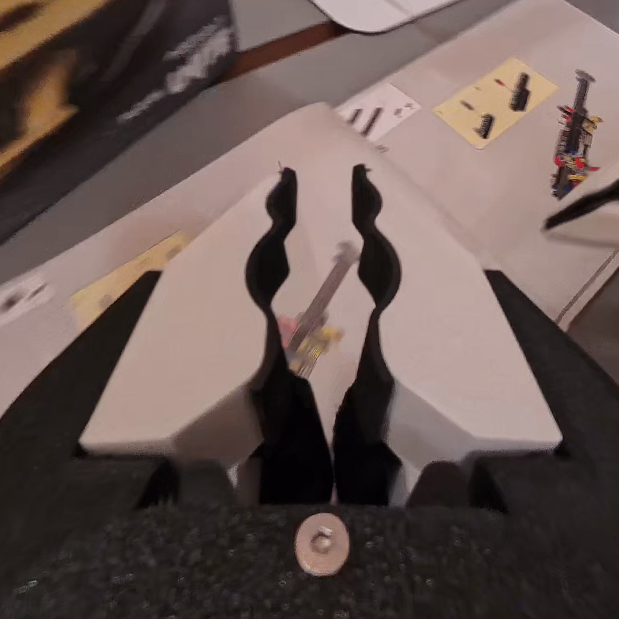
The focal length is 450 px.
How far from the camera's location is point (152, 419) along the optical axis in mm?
71

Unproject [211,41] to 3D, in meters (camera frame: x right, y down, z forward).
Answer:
(-0.061, -0.168, 0.261)

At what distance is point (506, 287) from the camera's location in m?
0.091

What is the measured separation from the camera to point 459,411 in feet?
0.232

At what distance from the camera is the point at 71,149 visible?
0.766ft

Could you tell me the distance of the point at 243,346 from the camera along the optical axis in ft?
0.266

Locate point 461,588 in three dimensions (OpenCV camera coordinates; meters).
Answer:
(0.016, 0.028, 0.052)

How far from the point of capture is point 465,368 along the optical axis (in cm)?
7.6

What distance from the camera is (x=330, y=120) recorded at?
26.0 centimetres

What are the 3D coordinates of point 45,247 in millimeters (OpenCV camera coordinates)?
(-137, -35, 242)

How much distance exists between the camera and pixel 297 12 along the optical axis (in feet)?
1.057

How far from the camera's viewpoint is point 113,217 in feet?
0.822
